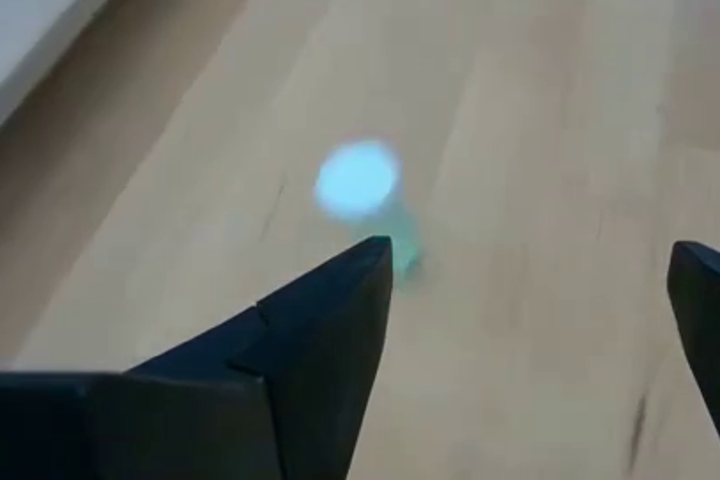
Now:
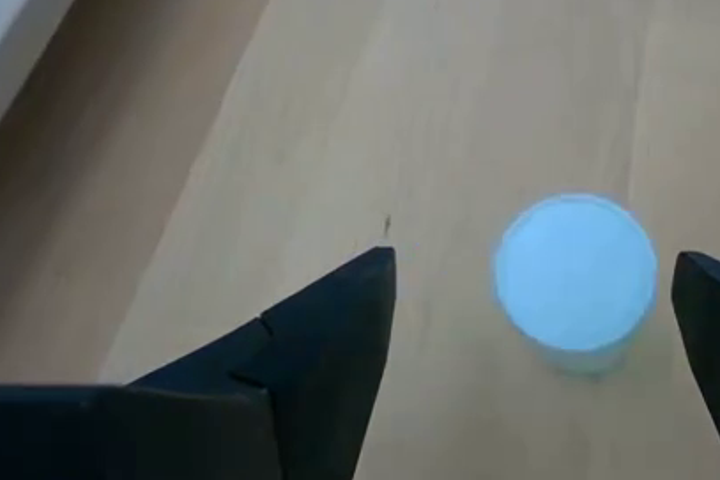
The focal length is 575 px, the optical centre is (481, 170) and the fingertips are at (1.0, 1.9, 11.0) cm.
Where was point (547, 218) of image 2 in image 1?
[348, 160]
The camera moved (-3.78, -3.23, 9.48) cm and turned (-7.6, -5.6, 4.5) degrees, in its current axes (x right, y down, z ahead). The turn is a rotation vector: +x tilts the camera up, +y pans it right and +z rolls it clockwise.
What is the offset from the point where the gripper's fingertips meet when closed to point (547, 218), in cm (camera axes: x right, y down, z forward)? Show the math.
Match in image 1: (348, 160)
Lens distortion: small
Corrected for the turn = (348, 160) rotated by (7.6, 5.6, -4.5) degrees = (402, 92)
Parallax in x = 402 - 547 = -145 px
Pixels from centre = 402 - 481 = -79 px
Depth = (focal length * move right - pixels from centre * move ahead) / parallax = (575 * (-3.78) - (-79) * 9.48) / (-145) = (-2173.5 - (-748.92)) / (-145) = -1424.58 / (-145) = 9.8 cm
Right of the camera = (x - centre x) * depth / focal length = (547 - 481) * 9.8 / 575 = 1.1 cm
Down from the camera = (y - centre y) * depth / focal length = (218 - 170) * 9.8 / 575 = 0.8 cm
From the fingertips = (right, down, depth) - fingertips = (1.1, 0.8, 9.8) - (1.0, 1.9, 11.0) = (0.1, -1.1, -1.2) cm
If I closed now, would that point be between the fingertips? maybe
